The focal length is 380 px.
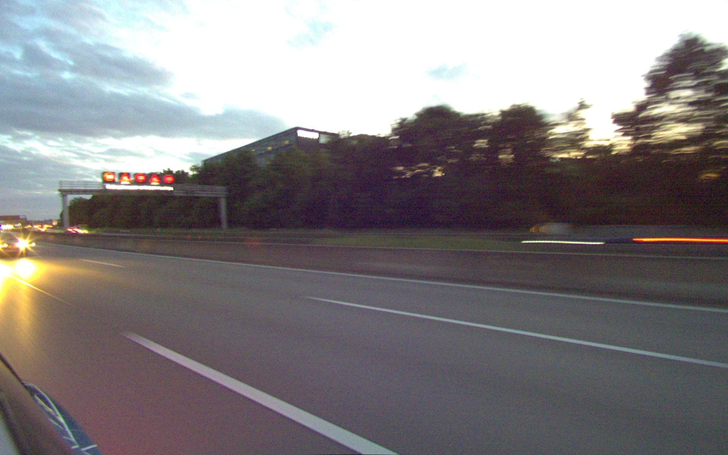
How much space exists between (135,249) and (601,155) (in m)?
37.0

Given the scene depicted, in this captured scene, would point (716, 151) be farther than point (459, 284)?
Yes

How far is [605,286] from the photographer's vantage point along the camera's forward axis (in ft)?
26.5

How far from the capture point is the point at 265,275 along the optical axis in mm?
12084

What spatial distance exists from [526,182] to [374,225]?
19494 mm

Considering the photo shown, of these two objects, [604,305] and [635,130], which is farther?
[635,130]

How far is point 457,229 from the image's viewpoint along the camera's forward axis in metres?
38.9

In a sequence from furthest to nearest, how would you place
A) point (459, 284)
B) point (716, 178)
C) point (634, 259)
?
point (716, 178) > point (459, 284) > point (634, 259)

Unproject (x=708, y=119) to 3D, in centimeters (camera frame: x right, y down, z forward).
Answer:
(2594, -768, 2806)

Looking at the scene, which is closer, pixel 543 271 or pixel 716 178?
pixel 543 271

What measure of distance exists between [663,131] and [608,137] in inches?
211

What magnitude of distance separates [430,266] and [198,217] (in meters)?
73.4

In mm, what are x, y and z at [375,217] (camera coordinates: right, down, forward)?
(2151, -1018, 46572)

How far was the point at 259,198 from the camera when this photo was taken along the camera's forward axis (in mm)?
61460

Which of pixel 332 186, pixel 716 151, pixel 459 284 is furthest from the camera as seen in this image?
pixel 332 186

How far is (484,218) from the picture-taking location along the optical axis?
3667cm

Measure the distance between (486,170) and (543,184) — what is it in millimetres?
6179

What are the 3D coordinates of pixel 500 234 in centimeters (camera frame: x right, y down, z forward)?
(1125, 61, 2995)

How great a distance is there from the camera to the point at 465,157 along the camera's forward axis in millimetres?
39058

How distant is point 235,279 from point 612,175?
1300 inches

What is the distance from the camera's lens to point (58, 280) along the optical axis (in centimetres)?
1174

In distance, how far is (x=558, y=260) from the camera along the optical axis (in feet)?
28.9

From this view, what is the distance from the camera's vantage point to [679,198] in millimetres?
29167
